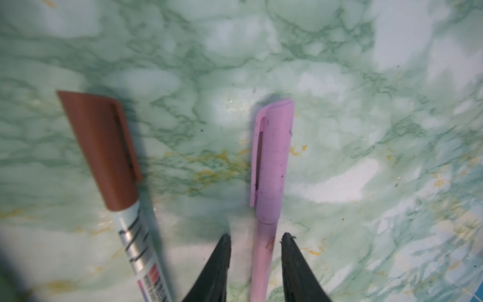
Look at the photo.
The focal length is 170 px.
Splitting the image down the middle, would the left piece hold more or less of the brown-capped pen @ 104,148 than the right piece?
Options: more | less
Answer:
more
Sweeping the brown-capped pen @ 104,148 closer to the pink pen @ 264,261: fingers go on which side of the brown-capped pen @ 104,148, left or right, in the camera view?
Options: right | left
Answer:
left
